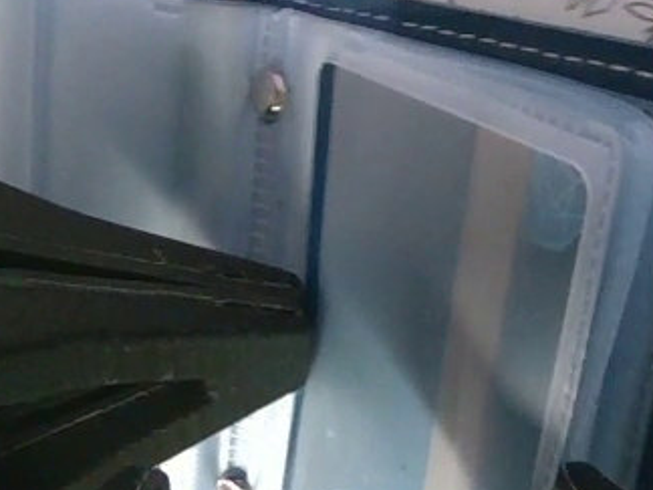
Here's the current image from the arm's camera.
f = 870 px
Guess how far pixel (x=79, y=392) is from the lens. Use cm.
roughly 13.2 cm
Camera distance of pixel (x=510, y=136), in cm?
roughly 9.6 cm
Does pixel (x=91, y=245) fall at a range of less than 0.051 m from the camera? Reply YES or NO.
NO
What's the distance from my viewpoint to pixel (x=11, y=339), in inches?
roughly 4.0 in
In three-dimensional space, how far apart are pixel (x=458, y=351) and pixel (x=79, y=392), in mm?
roughly 59 mm
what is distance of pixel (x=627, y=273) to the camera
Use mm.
roughly 91 mm
